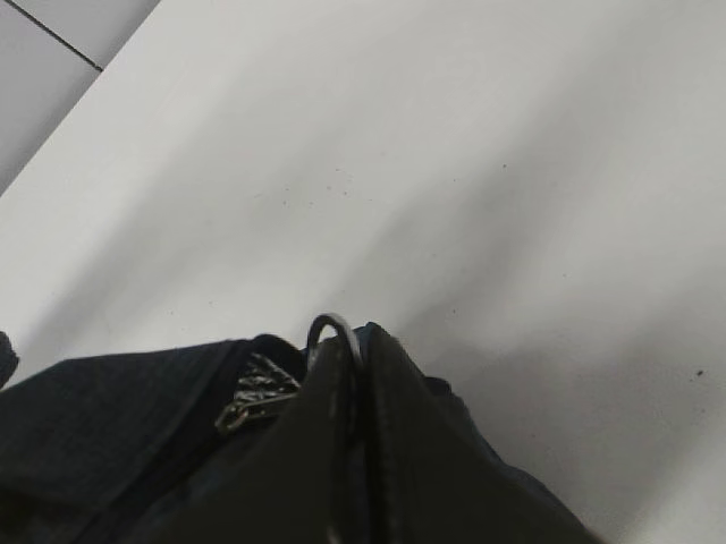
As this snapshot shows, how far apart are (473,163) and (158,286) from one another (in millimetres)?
258

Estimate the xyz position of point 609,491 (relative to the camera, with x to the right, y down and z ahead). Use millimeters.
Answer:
(101, 99, 232)

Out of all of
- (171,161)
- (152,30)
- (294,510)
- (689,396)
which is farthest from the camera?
(152,30)

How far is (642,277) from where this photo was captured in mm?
259

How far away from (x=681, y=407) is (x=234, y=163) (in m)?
0.343

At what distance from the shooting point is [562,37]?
0.334m

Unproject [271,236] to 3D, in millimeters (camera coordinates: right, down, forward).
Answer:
(-66, -11, 390)

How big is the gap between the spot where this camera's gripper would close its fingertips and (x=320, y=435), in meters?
0.042

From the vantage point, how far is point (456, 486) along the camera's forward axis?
67 mm

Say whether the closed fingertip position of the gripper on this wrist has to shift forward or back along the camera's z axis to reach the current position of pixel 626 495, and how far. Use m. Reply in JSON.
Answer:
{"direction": "forward", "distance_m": 0.107}

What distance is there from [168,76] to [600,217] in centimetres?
43.6

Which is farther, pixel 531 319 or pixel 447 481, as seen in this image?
pixel 531 319

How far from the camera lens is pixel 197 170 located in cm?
46.3

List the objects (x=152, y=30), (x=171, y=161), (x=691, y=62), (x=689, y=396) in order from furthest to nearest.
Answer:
(x=152, y=30), (x=171, y=161), (x=691, y=62), (x=689, y=396)

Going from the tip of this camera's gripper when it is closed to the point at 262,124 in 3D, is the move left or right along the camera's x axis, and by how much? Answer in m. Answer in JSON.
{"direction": "left", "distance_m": 0.081}

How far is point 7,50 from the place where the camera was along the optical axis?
654 millimetres

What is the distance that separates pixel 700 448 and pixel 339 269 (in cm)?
20.7

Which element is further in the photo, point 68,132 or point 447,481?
point 68,132

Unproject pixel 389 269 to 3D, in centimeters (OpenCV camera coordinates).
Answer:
(1.4, 1.1, 33.0)

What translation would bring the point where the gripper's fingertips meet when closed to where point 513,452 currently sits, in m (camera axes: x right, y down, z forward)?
(0.069, 0.067, 0.135)

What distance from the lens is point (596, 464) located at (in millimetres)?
238

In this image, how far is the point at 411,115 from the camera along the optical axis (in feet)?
1.210

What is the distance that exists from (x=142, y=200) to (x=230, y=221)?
0.117 m

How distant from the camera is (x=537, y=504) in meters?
0.064

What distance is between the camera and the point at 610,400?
24.5 cm

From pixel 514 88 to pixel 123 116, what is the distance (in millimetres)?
402

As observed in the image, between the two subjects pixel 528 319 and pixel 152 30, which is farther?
pixel 152 30
